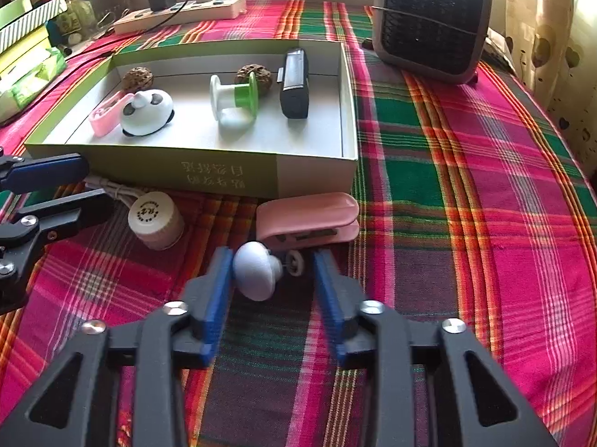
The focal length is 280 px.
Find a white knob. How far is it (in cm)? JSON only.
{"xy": [258, 270], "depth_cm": 10.6}
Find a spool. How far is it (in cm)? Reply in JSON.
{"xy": [154, 217], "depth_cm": 13.2}
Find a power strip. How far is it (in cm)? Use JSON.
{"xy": [220, 8], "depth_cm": 37.6}
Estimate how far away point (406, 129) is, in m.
0.189
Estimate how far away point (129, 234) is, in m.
0.146
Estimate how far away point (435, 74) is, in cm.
22.8
